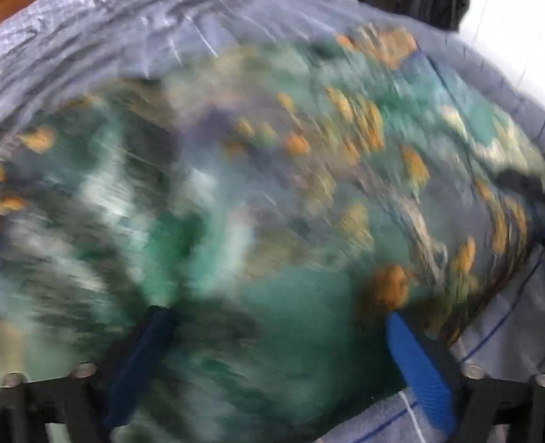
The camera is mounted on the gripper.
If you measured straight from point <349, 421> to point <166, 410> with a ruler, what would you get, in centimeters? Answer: 7.9 cm.
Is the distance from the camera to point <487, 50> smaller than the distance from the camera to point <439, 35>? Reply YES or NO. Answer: NO.
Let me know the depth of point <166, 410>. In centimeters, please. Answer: 9.3 cm.
